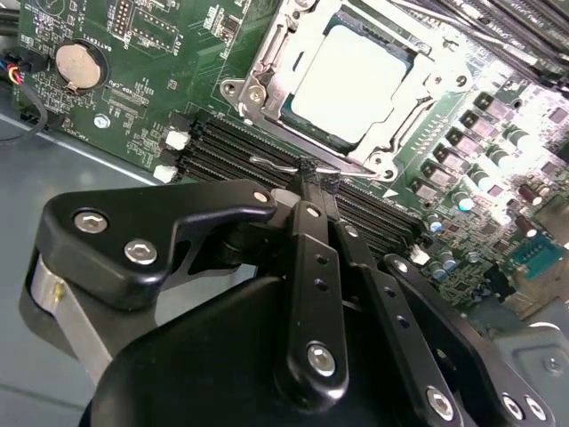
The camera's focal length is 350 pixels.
the cpu cover @ 275,53 camera distance: 6.1 in
the spot at 140,197 z-depth: 3.4 in
the spot at 388,302 vs the spot at 353,75 nearer: The spot at 388,302
